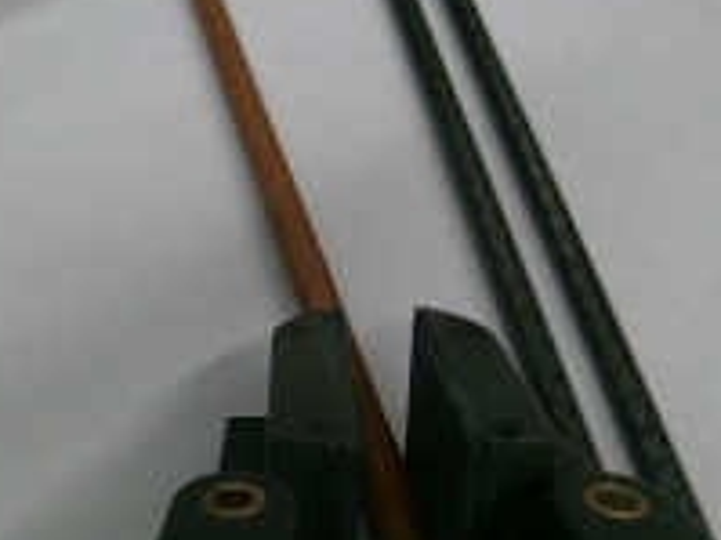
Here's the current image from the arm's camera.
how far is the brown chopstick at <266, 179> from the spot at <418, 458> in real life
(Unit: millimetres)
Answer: 59 mm
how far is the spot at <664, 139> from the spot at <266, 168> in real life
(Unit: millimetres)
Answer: 70 mm
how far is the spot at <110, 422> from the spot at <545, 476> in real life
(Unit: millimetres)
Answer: 68 mm
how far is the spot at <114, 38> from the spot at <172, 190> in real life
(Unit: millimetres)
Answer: 35 mm
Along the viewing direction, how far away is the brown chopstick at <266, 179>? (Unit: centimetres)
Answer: 13.1 cm
